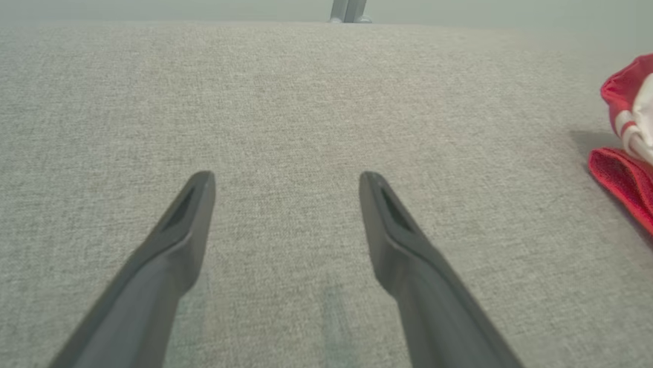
Operator: What's nearer the camera in this picture, the spot at pixel (499, 35) or the spot at pixel (283, 147)?
Robot: The closer one is the spot at pixel (283, 147).
Operator: From this vantage point, how far off is the spot at pixel (66, 285)?
Robot: It's roughly 4.5 inches from the lens.
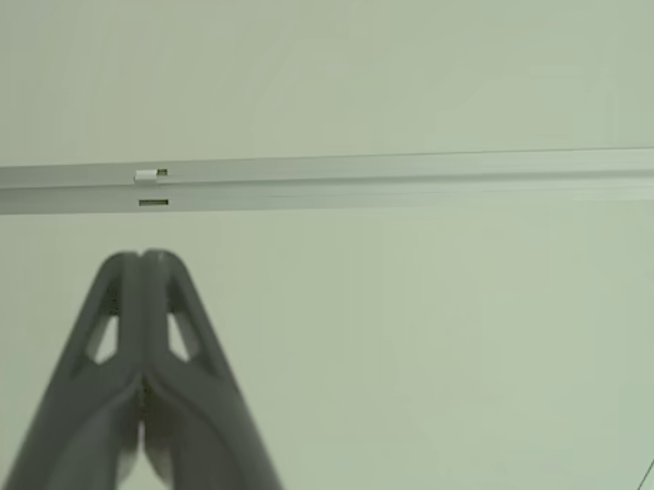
Operator: What's nearer the camera in this picture, the spot at pixel (612, 142) or the spot at pixel (350, 385)?
Robot: The closer one is the spot at pixel (612, 142).
Operator: From this vantage point, how far off is the spot at pixel (505, 357)?
Robot: It's roughly 37.2 inches from the lens.
